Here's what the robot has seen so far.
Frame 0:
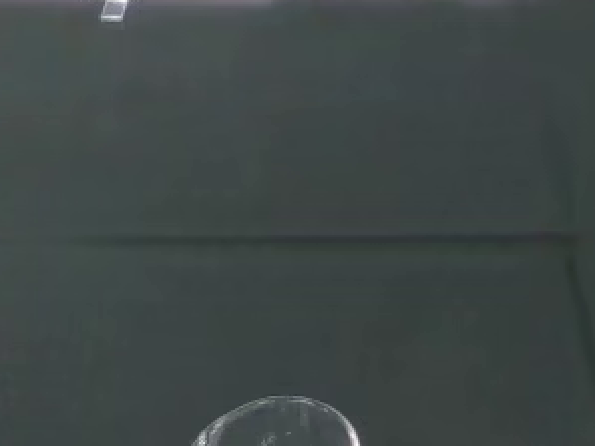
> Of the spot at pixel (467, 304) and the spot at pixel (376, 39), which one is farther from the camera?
The spot at pixel (376, 39).
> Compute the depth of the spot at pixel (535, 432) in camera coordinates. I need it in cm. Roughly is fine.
Around 66 cm.
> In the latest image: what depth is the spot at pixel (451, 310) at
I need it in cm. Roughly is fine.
Around 75 cm.
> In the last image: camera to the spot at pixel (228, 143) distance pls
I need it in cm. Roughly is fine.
Around 90 cm.
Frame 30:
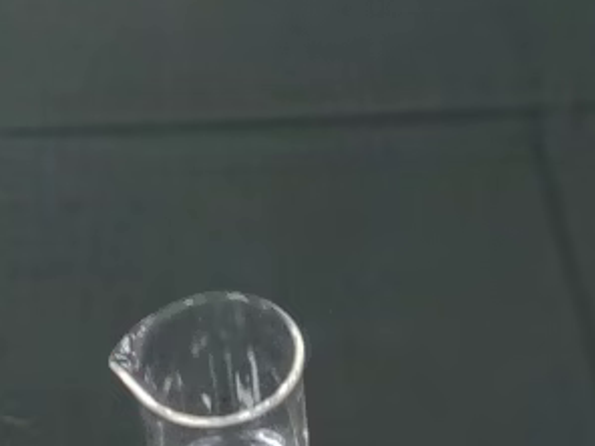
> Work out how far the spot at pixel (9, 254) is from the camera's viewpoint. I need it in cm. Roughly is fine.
Around 66 cm.
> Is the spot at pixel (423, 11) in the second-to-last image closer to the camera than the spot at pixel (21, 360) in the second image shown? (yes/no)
No.
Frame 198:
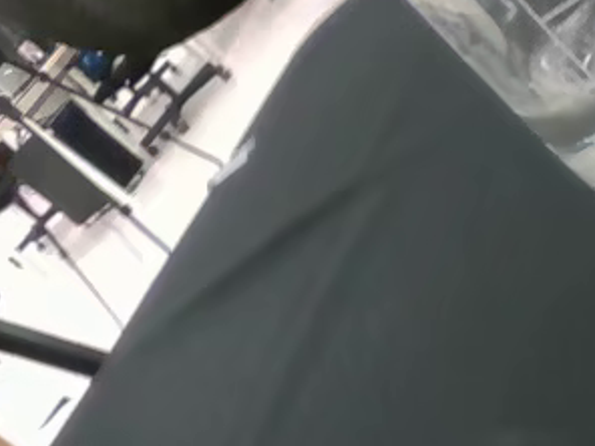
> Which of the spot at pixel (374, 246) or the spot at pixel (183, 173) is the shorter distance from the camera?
The spot at pixel (374, 246).
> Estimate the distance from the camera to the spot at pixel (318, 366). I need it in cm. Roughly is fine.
Around 43 cm.
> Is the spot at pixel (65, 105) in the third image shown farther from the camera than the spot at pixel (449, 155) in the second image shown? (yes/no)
Yes.
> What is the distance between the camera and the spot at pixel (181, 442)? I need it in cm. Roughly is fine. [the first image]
Around 67 cm.
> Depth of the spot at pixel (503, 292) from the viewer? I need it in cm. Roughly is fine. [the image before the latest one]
Around 62 cm.
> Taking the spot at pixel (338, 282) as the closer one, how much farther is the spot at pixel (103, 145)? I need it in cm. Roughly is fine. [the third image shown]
Around 401 cm.
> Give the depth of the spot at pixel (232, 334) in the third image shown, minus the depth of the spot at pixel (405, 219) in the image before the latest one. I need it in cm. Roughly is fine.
-13 cm.
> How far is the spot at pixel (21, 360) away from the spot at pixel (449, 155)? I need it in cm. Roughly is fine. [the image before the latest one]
Around 26 cm.
